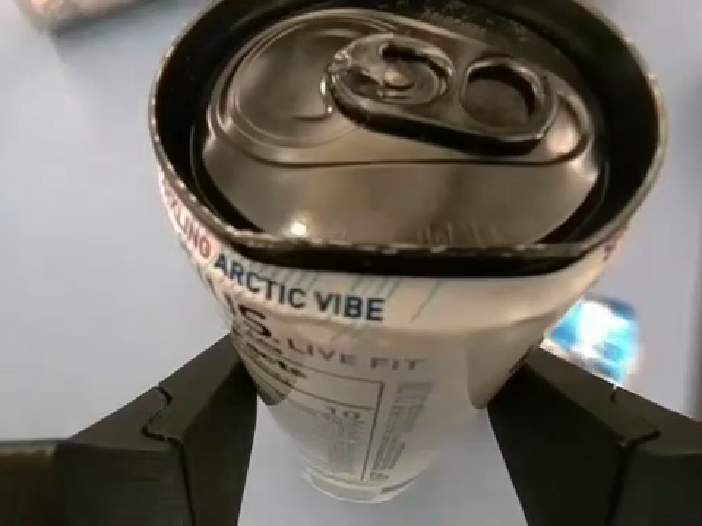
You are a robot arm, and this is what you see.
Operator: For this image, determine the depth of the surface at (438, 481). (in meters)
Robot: 0.199 meters
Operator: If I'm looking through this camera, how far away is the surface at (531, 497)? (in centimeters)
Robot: 8.4 centimeters
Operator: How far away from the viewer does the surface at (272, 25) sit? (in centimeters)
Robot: 7.0 centimeters
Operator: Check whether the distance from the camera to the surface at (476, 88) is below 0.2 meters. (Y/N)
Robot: Y
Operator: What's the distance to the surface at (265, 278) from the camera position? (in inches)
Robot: 2.1 inches
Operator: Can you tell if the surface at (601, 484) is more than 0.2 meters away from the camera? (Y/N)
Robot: N
